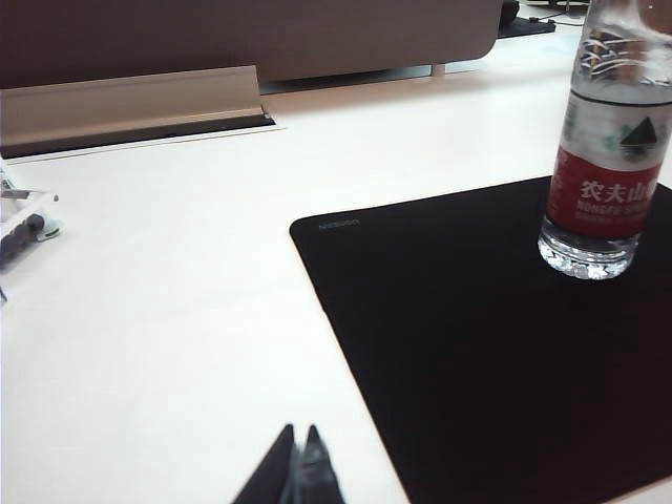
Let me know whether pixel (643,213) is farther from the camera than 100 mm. yes
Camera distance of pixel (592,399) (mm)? 254 mm
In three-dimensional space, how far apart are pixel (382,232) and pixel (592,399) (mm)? 196 mm
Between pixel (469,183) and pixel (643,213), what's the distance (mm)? 187 mm
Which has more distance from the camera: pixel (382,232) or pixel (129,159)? pixel (129,159)
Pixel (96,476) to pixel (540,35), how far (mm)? 1192 mm
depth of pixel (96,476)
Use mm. 225 mm
